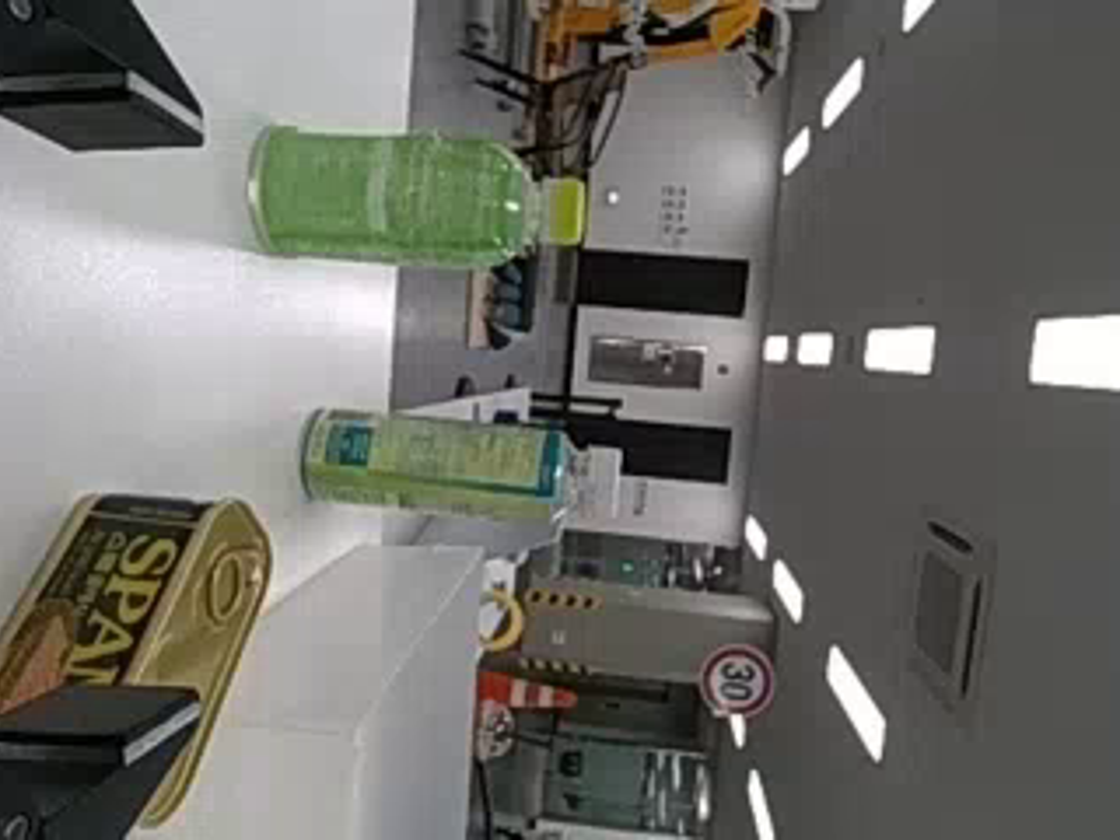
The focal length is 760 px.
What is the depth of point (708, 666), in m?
4.719
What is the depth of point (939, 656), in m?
3.958
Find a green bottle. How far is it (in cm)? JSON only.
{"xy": [421, 201], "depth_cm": 34.4}
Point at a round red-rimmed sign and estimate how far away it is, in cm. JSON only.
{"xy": [736, 684], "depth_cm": 470.3}
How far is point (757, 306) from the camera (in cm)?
1022.9
